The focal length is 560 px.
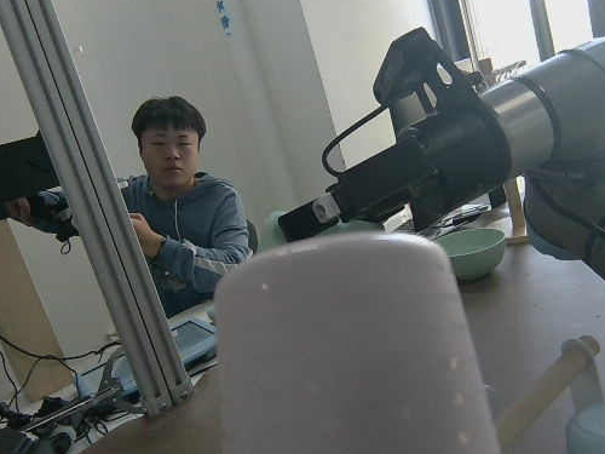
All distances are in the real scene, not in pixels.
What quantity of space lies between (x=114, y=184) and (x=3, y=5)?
0.244 metres

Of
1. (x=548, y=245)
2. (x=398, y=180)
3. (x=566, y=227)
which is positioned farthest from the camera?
(x=548, y=245)

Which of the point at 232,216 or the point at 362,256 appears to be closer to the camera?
the point at 362,256

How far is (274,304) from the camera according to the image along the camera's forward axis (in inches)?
4.20

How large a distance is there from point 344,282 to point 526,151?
0.316 metres

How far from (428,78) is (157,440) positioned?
0.563 meters

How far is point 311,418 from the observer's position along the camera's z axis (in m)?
0.102

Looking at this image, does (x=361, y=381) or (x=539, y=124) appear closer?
(x=361, y=381)

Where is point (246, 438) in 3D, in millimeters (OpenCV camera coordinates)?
(-11, 40, 107)

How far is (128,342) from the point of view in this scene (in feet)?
2.514

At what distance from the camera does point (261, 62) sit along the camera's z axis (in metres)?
2.786

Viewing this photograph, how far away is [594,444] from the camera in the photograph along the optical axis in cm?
26.7

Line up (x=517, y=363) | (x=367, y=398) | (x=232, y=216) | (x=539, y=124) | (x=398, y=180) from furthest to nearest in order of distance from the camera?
1. (x=232, y=216)
2. (x=517, y=363)
3. (x=539, y=124)
4. (x=398, y=180)
5. (x=367, y=398)

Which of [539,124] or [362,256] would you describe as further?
[539,124]

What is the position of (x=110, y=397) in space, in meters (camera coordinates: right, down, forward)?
(-0.346, 0.308, 1.038)

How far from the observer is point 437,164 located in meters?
0.368

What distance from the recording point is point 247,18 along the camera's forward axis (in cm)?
275.4

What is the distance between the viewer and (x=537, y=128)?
1.238 ft

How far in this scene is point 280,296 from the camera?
107 mm

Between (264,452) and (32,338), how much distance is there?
1.304m

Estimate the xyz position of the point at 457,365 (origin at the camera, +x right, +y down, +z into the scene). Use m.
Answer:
(0.030, 0.027, 0.109)

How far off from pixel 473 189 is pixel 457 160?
0.025 meters

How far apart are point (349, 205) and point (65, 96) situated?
1.660 feet
